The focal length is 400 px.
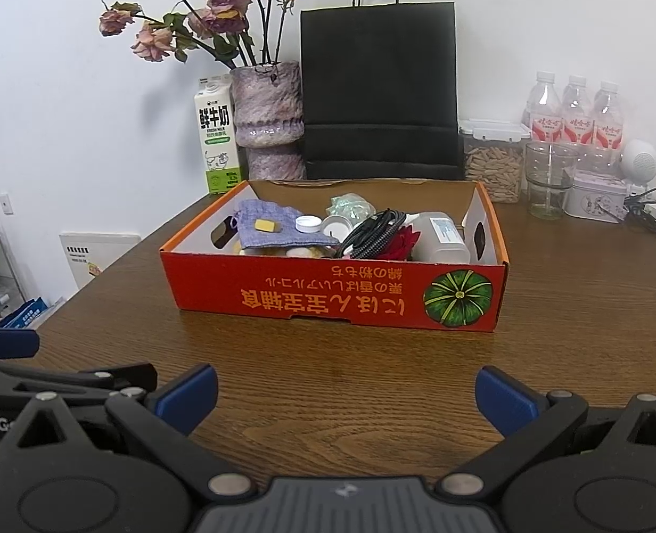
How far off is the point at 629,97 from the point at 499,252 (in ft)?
1.788

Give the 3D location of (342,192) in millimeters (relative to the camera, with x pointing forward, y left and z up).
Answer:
(547, -19, 103)

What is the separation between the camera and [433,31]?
1.655 feet

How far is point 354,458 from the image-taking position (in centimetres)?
24.1

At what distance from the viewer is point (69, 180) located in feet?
3.425

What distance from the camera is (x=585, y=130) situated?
21.72 inches

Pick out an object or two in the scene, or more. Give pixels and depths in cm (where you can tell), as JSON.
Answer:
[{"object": "yellow block", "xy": [264, 224], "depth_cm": 41.9}, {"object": "coiled cable", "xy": [374, 224]}, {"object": "white cap", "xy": [307, 224]}, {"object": "white bottle", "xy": [440, 234], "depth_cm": 36.9}]

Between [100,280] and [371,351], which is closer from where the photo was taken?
[371,351]

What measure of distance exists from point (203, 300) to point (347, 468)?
0.776 ft

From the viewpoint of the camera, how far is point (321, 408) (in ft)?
0.928

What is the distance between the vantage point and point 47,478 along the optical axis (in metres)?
0.046

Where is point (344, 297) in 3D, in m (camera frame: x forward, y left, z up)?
(0.352, -0.015, -0.028)

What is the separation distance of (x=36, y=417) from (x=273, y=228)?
362mm

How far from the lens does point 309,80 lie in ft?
1.995

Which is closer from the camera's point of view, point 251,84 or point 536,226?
point 536,226

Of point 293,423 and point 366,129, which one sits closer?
point 293,423

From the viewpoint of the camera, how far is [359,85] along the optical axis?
591 mm

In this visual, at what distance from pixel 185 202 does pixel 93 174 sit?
1.172 feet
